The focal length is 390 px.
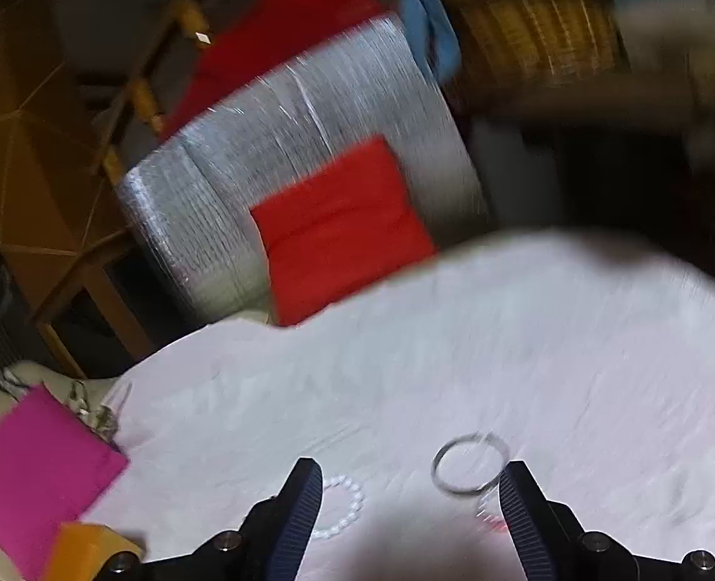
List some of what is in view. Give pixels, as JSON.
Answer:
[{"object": "thin metal bangle", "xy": [470, 464]}]

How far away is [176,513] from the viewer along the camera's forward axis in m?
0.401

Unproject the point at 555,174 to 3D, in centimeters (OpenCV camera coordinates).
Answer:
(54.4, -35.5, 96.5)

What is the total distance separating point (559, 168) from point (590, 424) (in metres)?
0.928

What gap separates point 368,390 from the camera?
43.2 centimetres

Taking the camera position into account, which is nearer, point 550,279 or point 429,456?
point 429,456

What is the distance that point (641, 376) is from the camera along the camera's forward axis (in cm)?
25.7

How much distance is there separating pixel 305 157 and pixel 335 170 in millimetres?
111

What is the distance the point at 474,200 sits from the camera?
3.354ft

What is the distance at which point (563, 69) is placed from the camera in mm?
492

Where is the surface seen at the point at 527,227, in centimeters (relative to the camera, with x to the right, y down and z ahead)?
(48.4, -20.0, 104.0)

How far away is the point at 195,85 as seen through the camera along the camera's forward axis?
3.111 ft

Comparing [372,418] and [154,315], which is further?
[154,315]

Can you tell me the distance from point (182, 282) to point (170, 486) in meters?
0.851

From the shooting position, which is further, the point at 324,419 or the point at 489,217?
the point at 489,217

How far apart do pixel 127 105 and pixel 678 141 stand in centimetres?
149.9

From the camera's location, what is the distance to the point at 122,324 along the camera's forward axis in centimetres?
102.8

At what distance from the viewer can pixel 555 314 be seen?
391mm
